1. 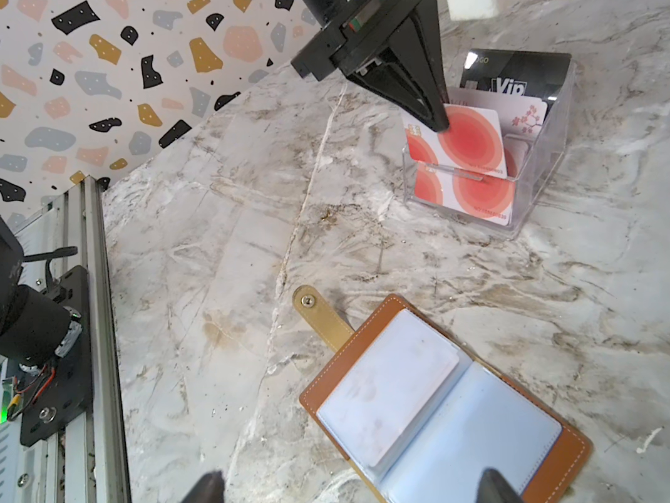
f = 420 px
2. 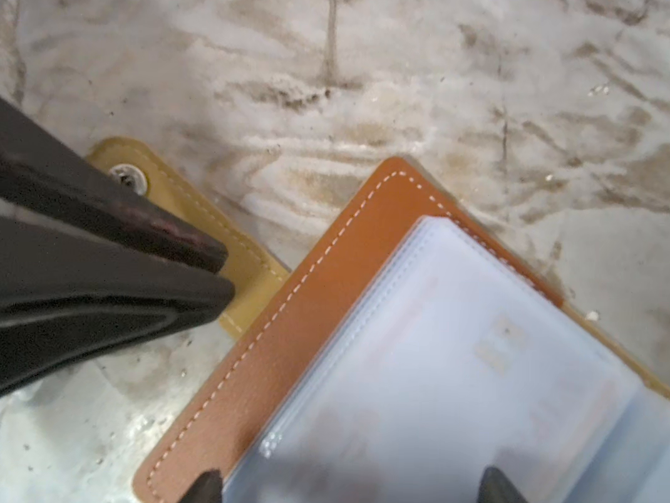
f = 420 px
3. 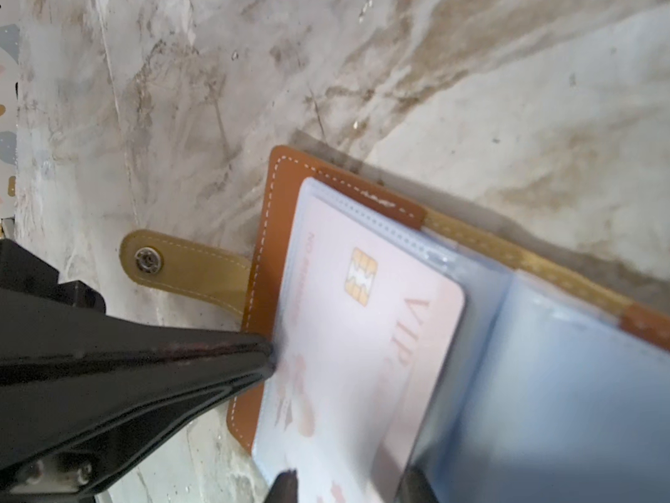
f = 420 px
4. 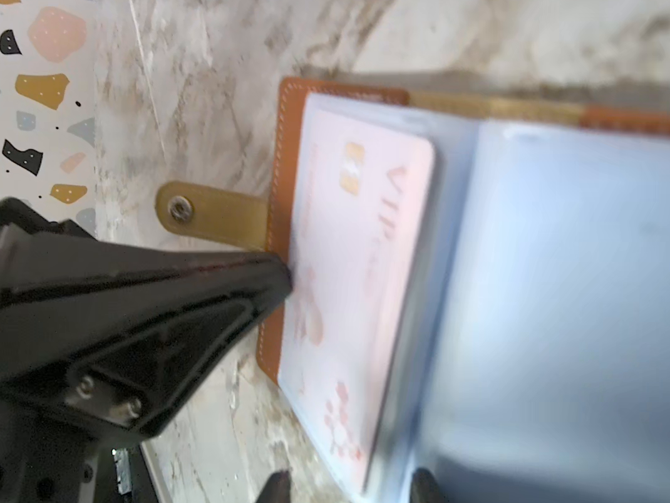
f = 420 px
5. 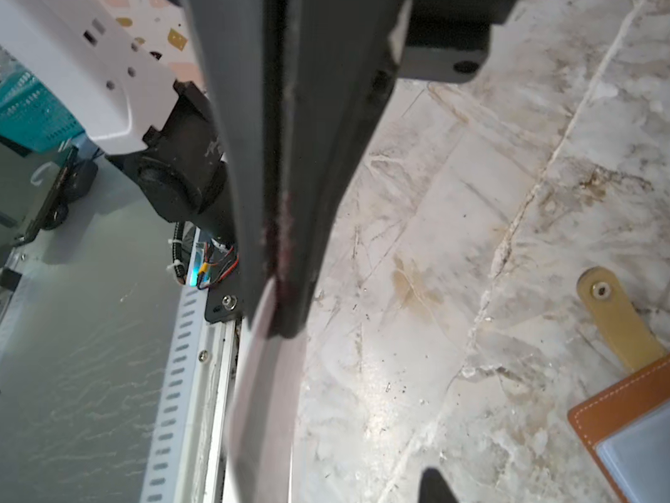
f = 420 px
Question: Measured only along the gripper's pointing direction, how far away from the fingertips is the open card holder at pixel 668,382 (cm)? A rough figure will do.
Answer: 10 cm.

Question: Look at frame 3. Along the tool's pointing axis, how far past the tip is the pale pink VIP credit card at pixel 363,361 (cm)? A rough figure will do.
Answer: 2 cm.

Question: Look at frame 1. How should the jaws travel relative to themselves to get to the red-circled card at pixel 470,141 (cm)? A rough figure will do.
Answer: Right 9 cm, up 2 cm, forward 25 cm.

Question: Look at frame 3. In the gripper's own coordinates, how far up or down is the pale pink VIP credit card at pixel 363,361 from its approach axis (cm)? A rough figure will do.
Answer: Up 2 cm.

